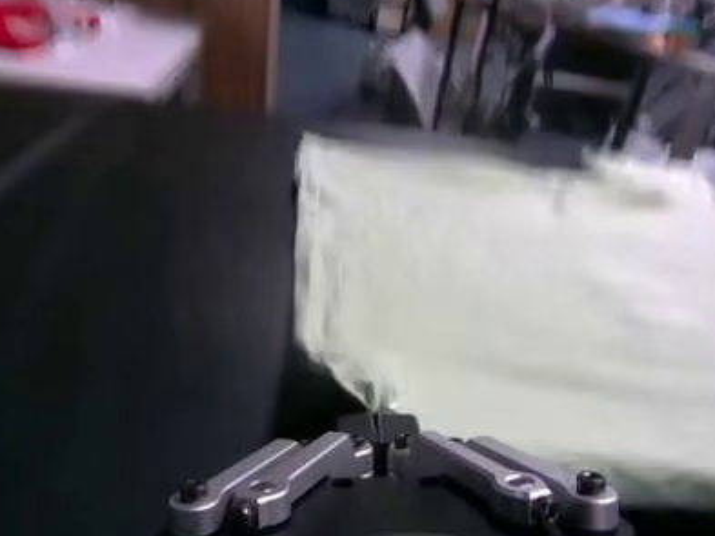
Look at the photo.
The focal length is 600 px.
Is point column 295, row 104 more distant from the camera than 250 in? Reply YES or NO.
NO.
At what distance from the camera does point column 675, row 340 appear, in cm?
Looks like 40.2 cm.
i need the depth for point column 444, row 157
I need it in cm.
Maybe 64.3 cm.
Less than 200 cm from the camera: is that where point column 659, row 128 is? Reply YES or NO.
NO.
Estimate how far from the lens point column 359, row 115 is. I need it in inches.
Estimated at 138.4 in.
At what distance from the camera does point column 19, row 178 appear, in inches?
18.3 in or so.
